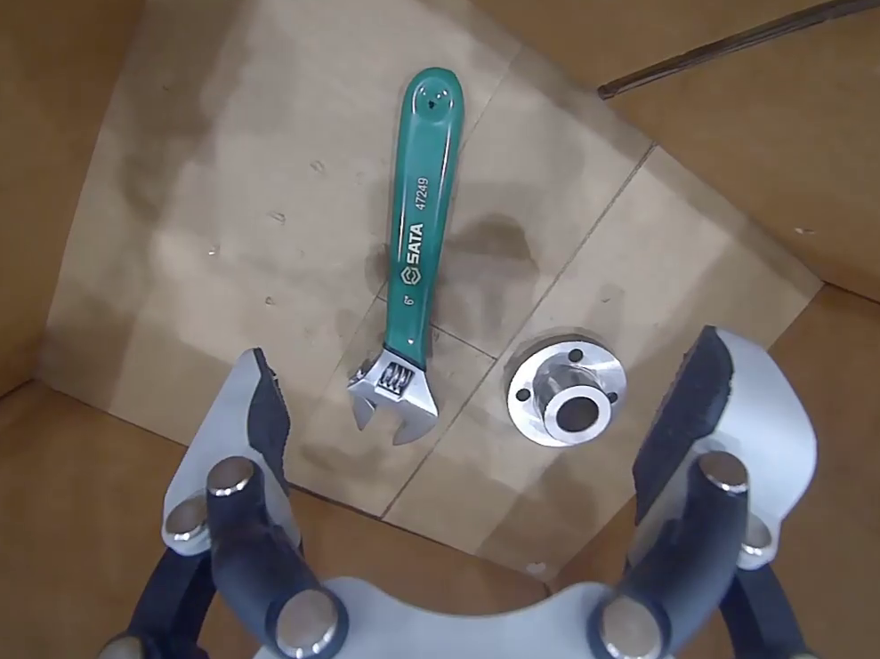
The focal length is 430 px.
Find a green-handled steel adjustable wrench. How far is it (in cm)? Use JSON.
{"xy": [392, 379], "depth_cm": 19.1}
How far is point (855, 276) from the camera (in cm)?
16.1
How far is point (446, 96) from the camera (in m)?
0.148
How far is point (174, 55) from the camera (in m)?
0.142
